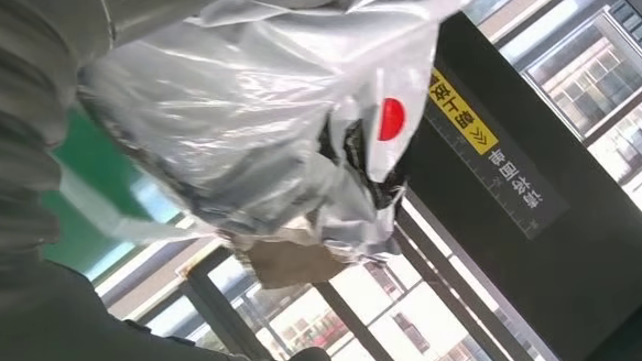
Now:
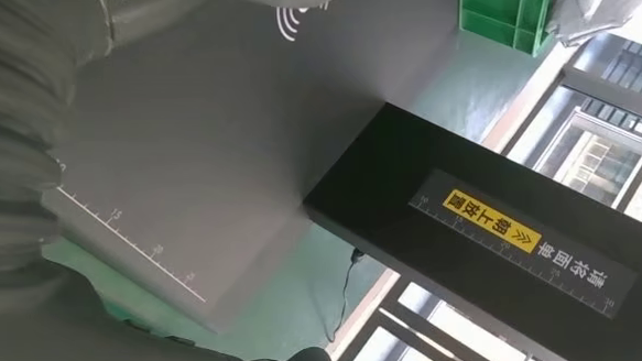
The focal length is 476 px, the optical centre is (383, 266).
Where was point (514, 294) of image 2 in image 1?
[453, 190]
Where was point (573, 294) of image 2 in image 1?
[505, 207]
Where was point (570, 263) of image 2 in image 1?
[514, 177]
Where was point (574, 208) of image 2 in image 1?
[539, 124]
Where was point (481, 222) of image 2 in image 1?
[446, 109]
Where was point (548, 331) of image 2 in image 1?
[471, 234]
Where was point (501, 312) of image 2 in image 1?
[435, 203]
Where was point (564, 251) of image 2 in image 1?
[513, 163]
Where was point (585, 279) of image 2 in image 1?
[522, 196]
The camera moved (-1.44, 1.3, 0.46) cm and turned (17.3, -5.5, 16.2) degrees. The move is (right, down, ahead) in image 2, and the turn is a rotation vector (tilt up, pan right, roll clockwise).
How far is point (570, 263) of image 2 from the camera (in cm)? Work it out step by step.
In image 1: (514, 177)
Lens distortion: small
Without the rotation = (514, 177) rotated by (-17.3, 5.5, -16.2) degrees = (550, 280)
Shift in x = 550 − 570 = -20 px
Pixels from centre = 550 − 383 = 167 px
Depth = (focal length × move right − pixels from centre × move ahead) / shift = (476 × (-1.44) − 167 × 0.46) / (-20) = (-685.44 − 76.82) / (-20) = -762.26 / (-20) = 38.1 cm
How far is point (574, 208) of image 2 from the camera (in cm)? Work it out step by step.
In image 1: (539, 124)
Lens distortion: small
Without the rotation = (539, 124) rotated by (-17.3, 5.5, -16.2) degrees = (555, 225)
Shift in x = 555 − 574 = -19 px
Pixels from centre = 555 − 383 = 172 px
Depth = (focal length × move right − pixels from centre × move ahead) / shift = (476 × (-1.44) − 172 × 0.46) / (-19) = (-685.44 − 79.12) / (-19) = -764.56 / (-19) = 40.2 cm
